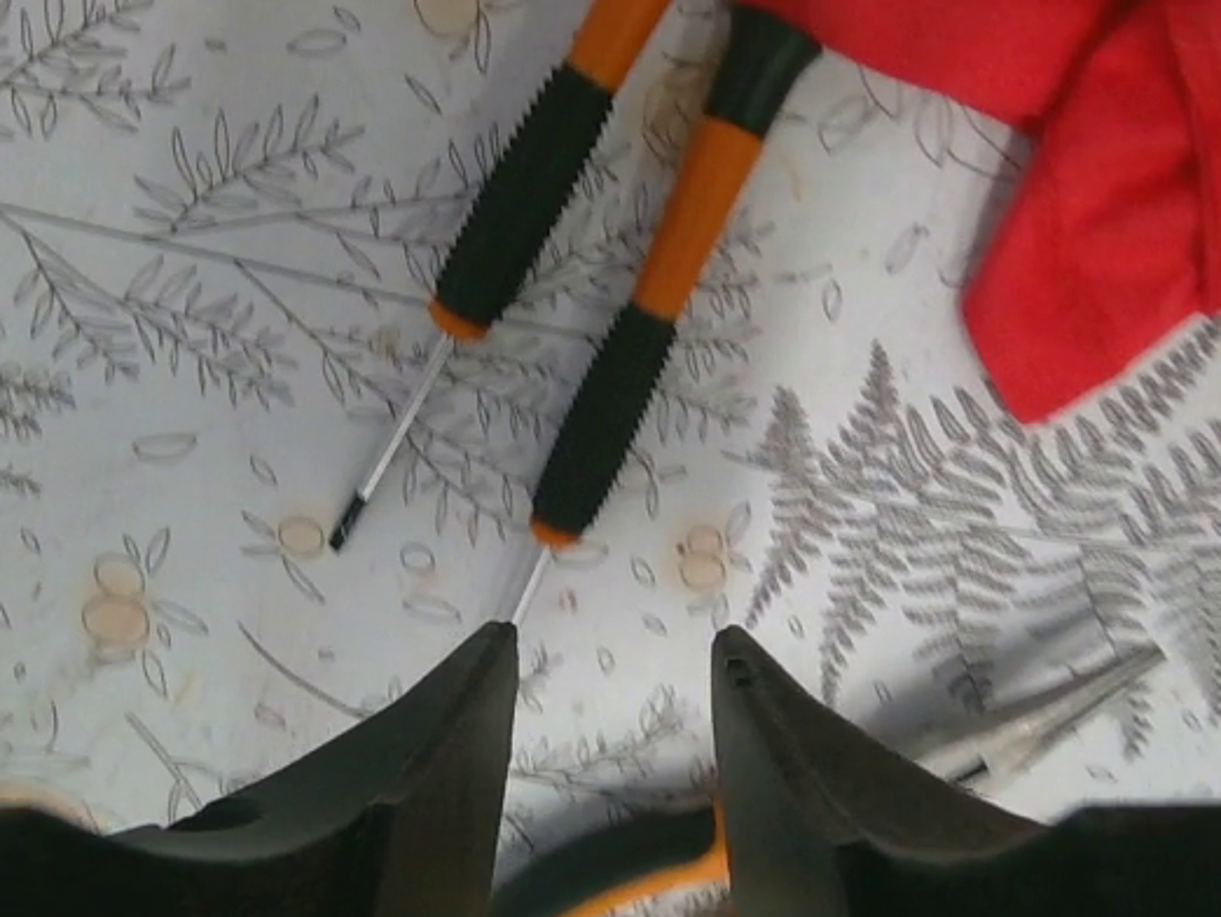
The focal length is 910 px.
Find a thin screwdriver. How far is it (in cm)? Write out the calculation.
Position in the image: (525, 195)
Edge pixels: (464, 226), (532, 264)
Size in pixels = √((532 − 464)² + (264 − 226)²) = 78 px
True size ≈ 1.2 cm
Distance = focal length × true size / size in pixels = 910 × 1.2 / 78 = 14.0 cm
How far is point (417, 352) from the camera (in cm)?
16.3
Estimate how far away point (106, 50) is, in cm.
14.3
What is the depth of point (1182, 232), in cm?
15.0
